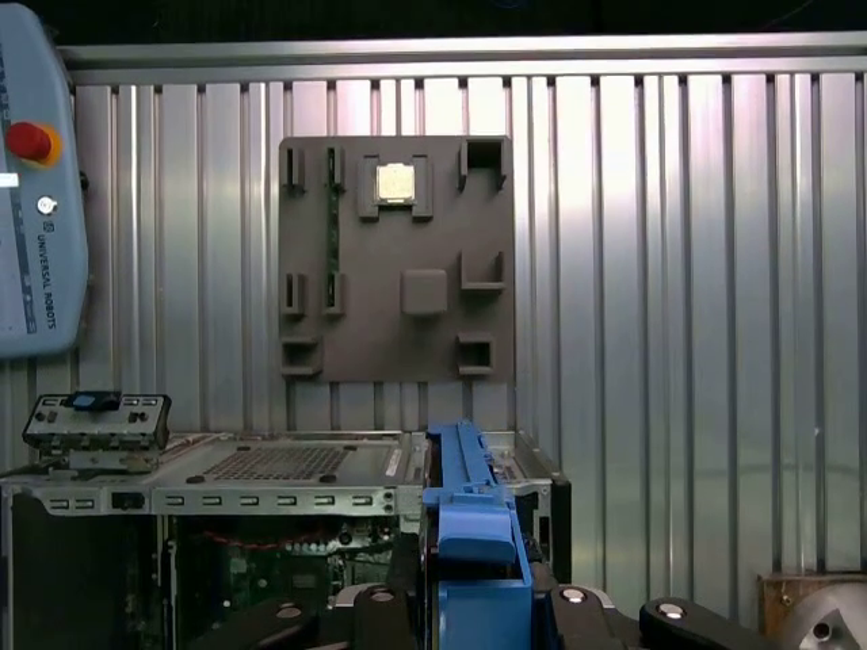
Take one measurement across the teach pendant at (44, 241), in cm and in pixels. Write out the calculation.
Actual size: about 27.1 cm
Opposite edges: (44, 31), (44, 355)
Size in the image = 355 - 31 = 324 px
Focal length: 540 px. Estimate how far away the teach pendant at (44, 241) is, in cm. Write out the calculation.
Distance = focal length * actual size / size in the image = 540 * 27.1 / 324 = 45.2 cm
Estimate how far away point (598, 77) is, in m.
0.484
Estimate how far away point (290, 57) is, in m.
0.482
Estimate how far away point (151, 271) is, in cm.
48.2
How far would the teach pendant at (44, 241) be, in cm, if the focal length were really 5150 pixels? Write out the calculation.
Distance = focal length * actual size / size in the image = 5150 * 27.1 / 324 = 430.8 cm
